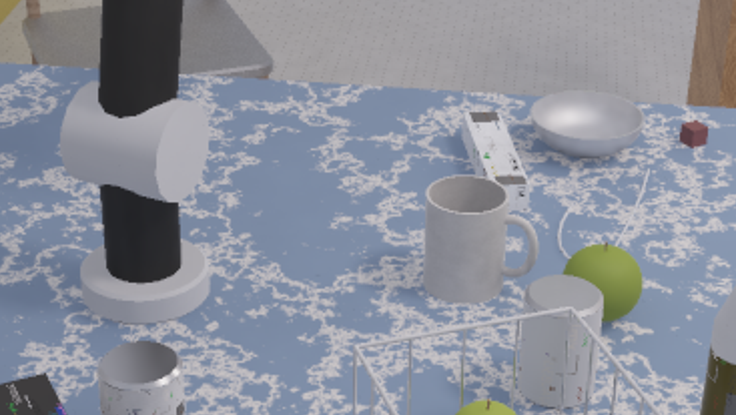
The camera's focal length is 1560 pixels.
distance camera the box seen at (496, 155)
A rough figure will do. About 1.9 m
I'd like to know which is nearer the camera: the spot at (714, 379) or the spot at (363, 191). The spot at (714, 379)
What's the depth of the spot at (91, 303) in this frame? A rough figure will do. About 1.6 m
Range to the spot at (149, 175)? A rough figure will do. About 1.5 m
